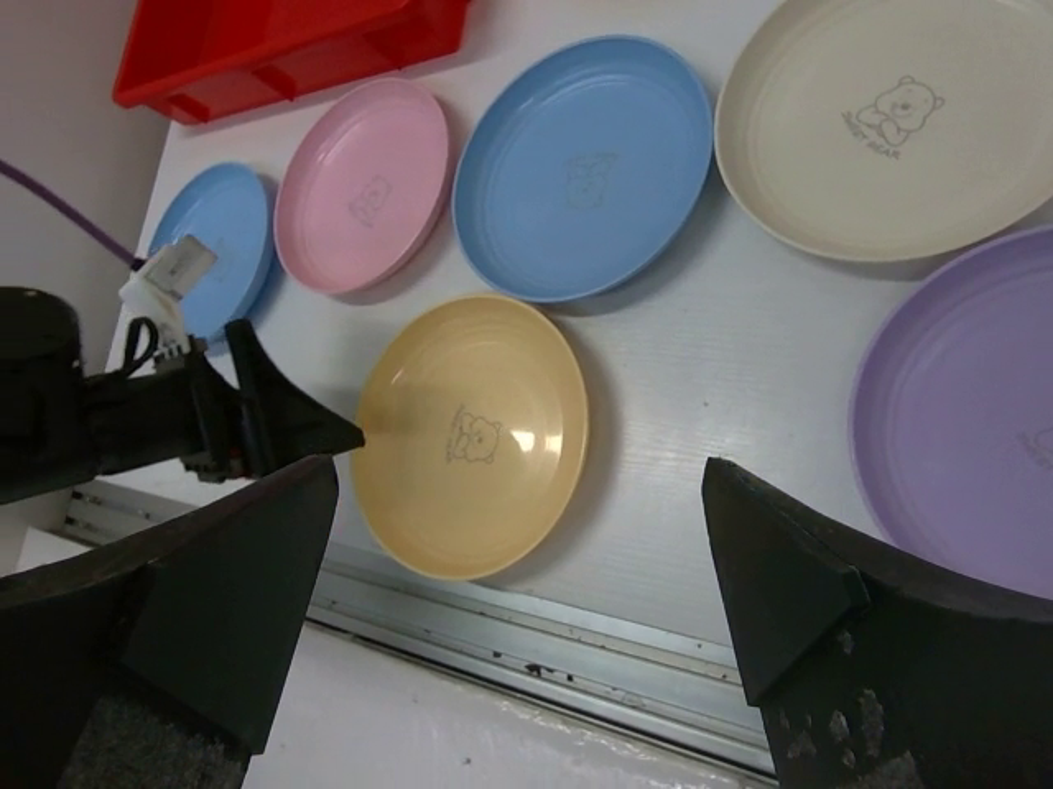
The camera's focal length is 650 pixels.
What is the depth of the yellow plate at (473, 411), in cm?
44.5
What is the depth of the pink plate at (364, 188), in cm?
57.0
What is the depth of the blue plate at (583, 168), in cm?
43.6
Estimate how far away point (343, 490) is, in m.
0.521
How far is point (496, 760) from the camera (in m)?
0.403
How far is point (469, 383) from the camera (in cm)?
47.6
